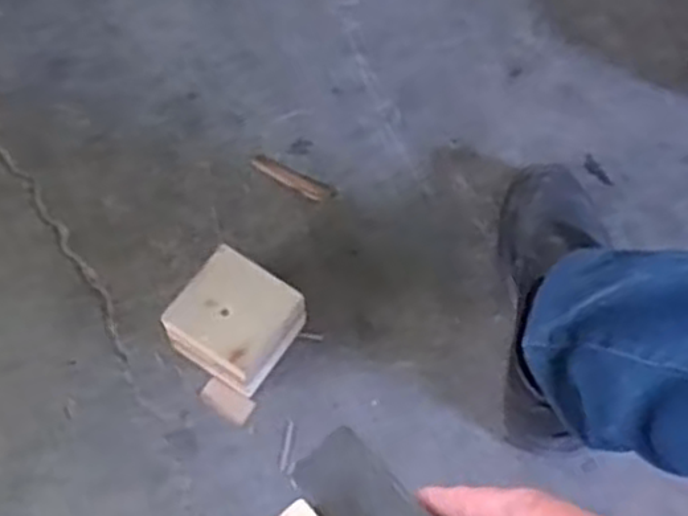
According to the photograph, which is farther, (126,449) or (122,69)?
(122,69)

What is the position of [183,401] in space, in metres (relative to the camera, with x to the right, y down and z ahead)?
(-0.144, 0.129, 0.808)

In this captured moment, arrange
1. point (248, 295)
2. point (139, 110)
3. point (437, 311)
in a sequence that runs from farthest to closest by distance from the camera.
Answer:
1. point (139, 110)
2. point (437, 311)
3. point (248, 295)

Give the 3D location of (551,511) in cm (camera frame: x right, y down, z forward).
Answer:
(8.0, 9.8, 35.4)

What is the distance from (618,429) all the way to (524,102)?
402mm

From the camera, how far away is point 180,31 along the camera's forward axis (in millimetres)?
1001

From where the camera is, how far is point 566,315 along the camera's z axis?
2.318 ft

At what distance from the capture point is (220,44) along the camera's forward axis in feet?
3.268

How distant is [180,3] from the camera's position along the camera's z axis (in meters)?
1.017

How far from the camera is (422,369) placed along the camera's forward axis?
2.708ft

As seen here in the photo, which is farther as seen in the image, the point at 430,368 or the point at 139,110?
the point at 139,110

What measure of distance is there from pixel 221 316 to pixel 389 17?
431mm

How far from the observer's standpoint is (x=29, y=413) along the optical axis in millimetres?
810

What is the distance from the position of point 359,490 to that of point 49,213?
0.616 meters

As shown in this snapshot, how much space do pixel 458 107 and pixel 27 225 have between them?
457mm

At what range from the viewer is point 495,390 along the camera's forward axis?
2.668 ft

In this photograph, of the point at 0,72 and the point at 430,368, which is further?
the point at 0,72

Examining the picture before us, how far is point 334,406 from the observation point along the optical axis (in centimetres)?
81.1

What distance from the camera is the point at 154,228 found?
0.893m

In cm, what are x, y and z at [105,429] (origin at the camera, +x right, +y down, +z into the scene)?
(-21.1, 15.2, 79.6)

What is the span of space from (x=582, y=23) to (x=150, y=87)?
0.485 meters

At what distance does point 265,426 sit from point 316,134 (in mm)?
315

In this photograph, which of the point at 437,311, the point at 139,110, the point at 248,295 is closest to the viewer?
the point at 248,295
